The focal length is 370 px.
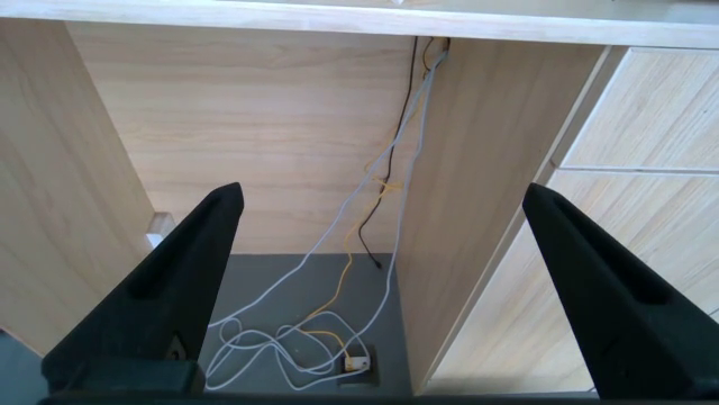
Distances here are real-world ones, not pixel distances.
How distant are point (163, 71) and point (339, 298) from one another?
2.475 ft

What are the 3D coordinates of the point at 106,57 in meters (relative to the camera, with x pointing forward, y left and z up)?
(0.773, 0.525, 0.317)

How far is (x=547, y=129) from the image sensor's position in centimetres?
39.2

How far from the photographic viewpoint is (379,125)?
907 millimetres

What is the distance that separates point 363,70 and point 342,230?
0.52 meters

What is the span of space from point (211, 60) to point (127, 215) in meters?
0.45

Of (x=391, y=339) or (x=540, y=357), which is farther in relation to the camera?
(x=391, y=339)

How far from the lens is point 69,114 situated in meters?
0.74

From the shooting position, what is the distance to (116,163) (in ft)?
2.92

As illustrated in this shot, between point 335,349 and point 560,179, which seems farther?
point 335,349

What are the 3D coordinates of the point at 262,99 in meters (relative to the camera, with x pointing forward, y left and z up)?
(0.853, 0.223, 0.253)

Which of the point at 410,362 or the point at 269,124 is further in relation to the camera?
the point at 410,362

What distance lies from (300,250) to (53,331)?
65.8 centimetres

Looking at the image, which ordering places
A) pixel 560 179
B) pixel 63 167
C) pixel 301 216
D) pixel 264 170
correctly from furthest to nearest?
pixel 301 216
pixel 264 170
pixel 63 167
pixel 560 179

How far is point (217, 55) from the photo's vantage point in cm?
77.8

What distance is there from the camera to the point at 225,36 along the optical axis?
754 mm

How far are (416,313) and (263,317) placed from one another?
1.481 ft

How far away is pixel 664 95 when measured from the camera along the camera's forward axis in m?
0.32

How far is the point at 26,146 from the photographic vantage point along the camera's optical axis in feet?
2.11

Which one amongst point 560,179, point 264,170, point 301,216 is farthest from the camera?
point 301,216

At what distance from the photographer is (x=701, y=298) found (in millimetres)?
595

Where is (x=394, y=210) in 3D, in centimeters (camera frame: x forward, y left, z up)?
(112.0, -10.3, 0.0)

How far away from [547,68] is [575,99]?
6.8cm
